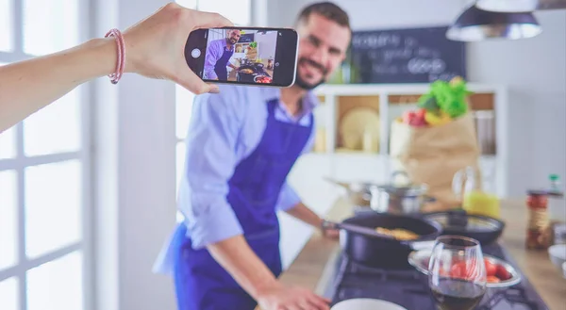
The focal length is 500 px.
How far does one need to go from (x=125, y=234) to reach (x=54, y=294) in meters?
0.15

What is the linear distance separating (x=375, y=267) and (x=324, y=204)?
1.99m

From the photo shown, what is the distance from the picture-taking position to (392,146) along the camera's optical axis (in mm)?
2109

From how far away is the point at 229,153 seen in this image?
0.98 meters

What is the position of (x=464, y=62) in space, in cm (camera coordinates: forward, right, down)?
(273, 99, -50)

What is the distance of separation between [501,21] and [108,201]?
1.09 metres

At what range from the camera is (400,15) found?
9.26ft

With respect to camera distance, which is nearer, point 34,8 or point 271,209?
point 34,8

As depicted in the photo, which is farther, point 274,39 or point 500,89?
point 500,89

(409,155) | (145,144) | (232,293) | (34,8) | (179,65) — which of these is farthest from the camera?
(409,155)

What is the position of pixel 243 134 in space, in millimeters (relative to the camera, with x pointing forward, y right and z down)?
(1031, -81, -43)

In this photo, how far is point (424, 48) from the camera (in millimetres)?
2764

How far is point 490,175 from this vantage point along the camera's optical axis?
2.64 metres

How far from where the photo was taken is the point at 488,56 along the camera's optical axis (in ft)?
8.89

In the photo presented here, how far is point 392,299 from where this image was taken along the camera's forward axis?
810mm

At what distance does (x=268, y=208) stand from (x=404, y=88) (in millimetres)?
1698

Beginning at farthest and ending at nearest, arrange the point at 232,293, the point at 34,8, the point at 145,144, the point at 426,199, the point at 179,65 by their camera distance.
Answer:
the point at 426,199 > the point at 232,293 > the point at 145,144 > the point at 34,8 > the point at 179,65

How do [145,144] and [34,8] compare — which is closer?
[34,8]

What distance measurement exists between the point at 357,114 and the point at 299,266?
1.97 meters

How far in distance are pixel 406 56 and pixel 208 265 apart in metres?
2.09

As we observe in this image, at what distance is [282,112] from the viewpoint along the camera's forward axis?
3.85ft

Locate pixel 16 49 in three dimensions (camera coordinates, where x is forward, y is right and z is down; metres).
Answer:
(0.72, -0.38, -0.15)

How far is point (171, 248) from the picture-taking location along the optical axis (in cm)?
106
